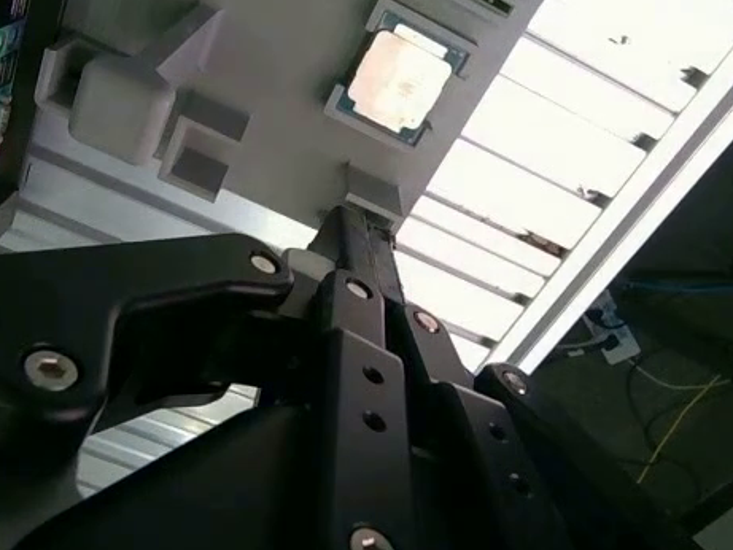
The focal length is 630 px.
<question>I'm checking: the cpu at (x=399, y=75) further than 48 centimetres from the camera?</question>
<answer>no</answer>
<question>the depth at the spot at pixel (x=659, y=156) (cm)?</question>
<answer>36.9 centimetres</answer>
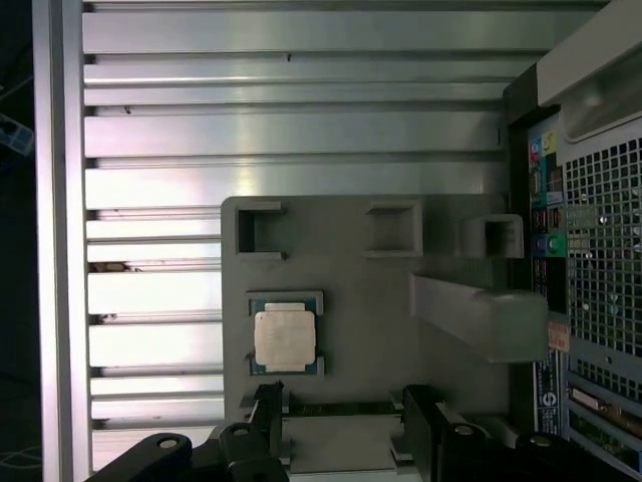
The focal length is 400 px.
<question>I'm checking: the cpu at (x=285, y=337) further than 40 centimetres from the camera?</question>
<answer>no</answer>
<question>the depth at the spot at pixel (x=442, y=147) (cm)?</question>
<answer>30.6 centimetres</answer>
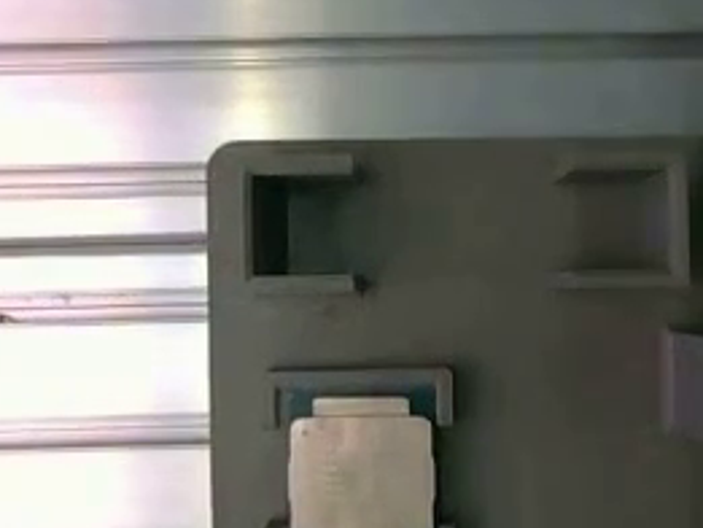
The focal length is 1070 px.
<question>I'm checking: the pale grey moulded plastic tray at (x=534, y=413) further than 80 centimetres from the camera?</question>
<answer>no</answer>
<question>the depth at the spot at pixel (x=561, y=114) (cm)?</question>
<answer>33.3 centimetres</answer>
